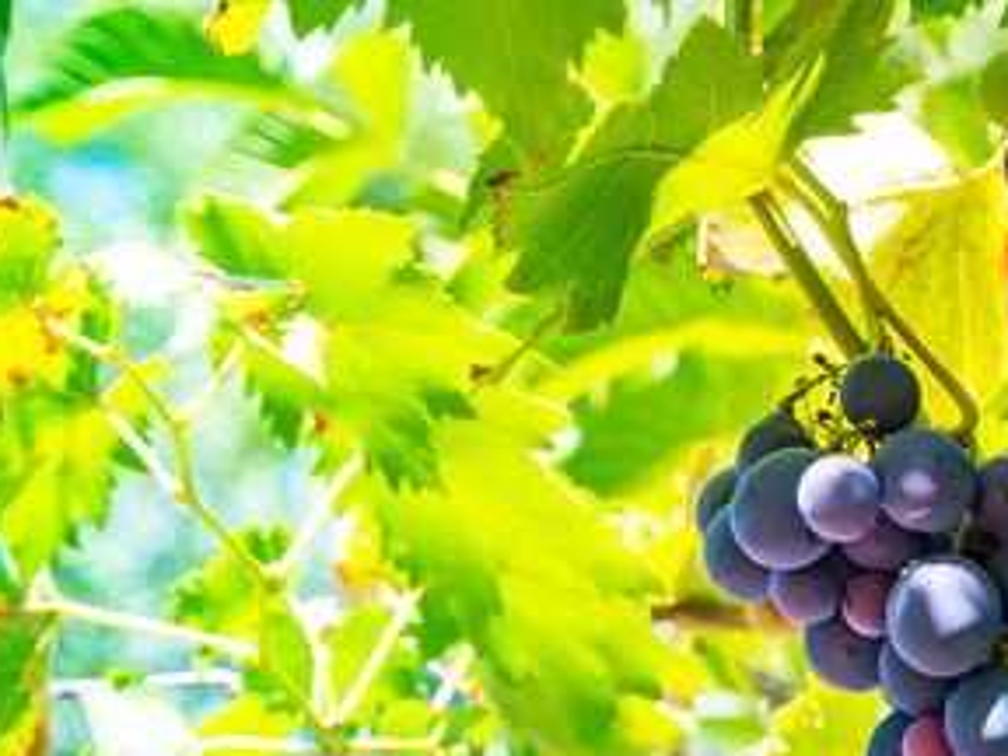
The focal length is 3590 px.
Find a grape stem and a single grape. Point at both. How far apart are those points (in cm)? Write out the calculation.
Grape stem: at (869, 288), depth ≈ 60.1 cm
Single grape: at (946, 617), depth ≈ 52.7 cm
Offset in the image plane ≈ 5.5 cm
Depth offset = 60.1 − 52.7 = 7.4 cm
Distance = √(offset in the image plane² + depth offset²) = √(5.5² + 7.4²) = 9.2 cm
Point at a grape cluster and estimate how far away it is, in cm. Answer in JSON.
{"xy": [953, 656], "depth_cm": 52.7}
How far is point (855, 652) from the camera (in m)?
0.566
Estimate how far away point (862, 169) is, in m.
0.731
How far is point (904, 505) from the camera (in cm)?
54.2
